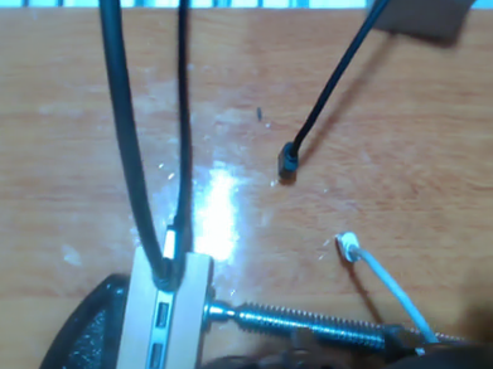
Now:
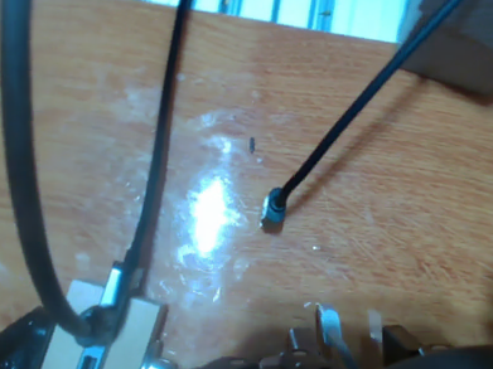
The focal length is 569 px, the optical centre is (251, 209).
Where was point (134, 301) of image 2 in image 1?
[188, 255]
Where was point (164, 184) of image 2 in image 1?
[192, 159]
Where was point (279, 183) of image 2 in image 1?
[288, 139]
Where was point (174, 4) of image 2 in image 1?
[175, 6]
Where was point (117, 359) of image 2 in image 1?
[184, 303]
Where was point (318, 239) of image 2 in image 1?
[327, 183]
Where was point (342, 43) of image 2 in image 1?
[320, 15]
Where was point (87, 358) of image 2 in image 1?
[160, 304]
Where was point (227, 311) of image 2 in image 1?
[262, 254]
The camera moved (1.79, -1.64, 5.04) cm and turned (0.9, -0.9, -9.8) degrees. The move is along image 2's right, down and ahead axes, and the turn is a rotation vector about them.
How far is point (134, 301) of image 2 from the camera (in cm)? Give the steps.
In image 1: (188, 255)
Lens distortion: small
Without the rotation = (188, 255) rotated by (-0.9, 0.9, 9.8) degrees = (189, 253)
Disparity in x = 189 - 134 = 55 px
Pixels from centre = 189 - 251 = -62 px
Depth = (focal length · move right - pixels from centre · move ahead) / disparity = (569 · 1.79 - (-62) · 5.04) / 55 = (1018.51 - (-312.48)) / 55 = 1330.99 / 55 = 24.2 cm
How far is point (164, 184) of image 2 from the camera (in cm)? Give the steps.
In image 1: (192, 159)
Lens distortion: small
Without the rotation = (192, 159) rotated by (-0.9, 0.9, 9.8) degrees = (210, 159)
Disparity in x = 210 - 164 = 46 px
Pixels from centre = 210 - 251 = -41 px
Depth = (focal length · move right - pixels from centre · move ahead) / disparity = (569 · 1.79 - (-41) · 5.04) / 46 = (1018.51 - (-206.64)) / 46 = 1225.15 / 46 = 26.6 cm
